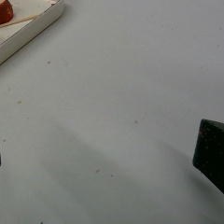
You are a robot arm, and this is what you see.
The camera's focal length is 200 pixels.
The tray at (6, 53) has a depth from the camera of 16.5 cm.
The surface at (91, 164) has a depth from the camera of 11.6 cm.
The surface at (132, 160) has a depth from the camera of 11.6 cm.
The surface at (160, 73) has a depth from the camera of 15.1 cm.
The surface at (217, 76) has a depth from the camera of 14.5 cm.
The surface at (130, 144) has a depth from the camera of 12.2 cm.
